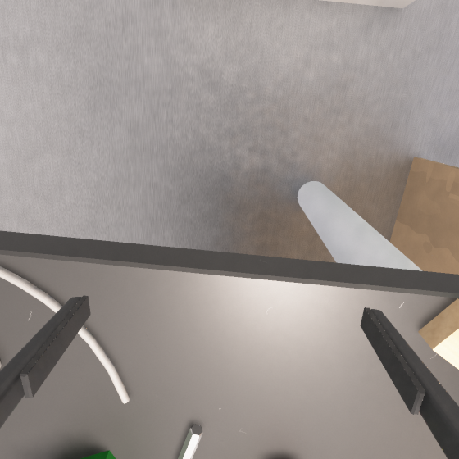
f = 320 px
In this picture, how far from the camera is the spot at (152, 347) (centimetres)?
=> It's 19.9 centimetres away.
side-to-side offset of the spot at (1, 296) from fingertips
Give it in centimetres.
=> I'd say 13.4 centimetres to the left.
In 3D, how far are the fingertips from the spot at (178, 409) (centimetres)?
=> That's about 13.9 centimetres.
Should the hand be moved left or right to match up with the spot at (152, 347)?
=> Left, I think.
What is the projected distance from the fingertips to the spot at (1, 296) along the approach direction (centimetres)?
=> About 6.2 centimetres along the axis.
